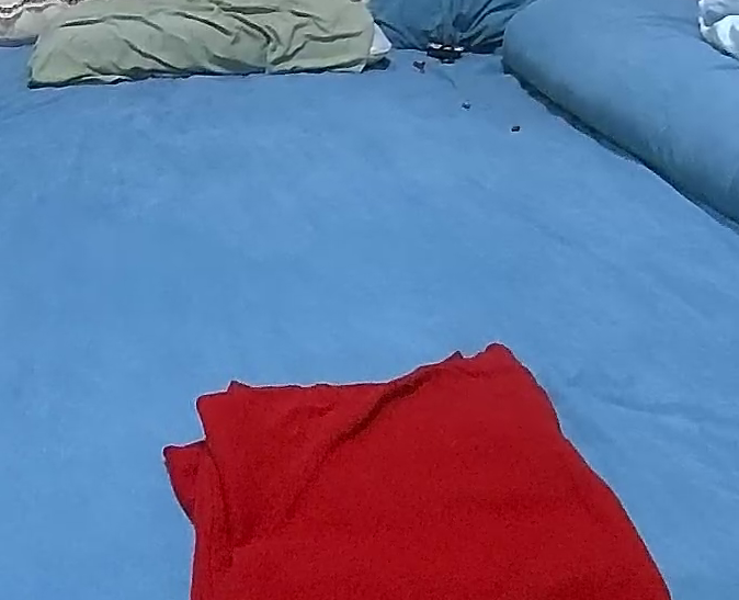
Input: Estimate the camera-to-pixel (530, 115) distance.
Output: 123.0 centimetres
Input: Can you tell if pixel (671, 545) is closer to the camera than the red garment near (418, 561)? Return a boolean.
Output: false
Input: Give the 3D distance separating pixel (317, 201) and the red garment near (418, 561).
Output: 54.3 centimetres
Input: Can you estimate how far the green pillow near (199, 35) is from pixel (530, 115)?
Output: 58.9 centimetres
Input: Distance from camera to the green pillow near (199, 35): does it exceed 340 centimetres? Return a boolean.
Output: false
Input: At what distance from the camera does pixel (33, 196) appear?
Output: 80.1 centimetres
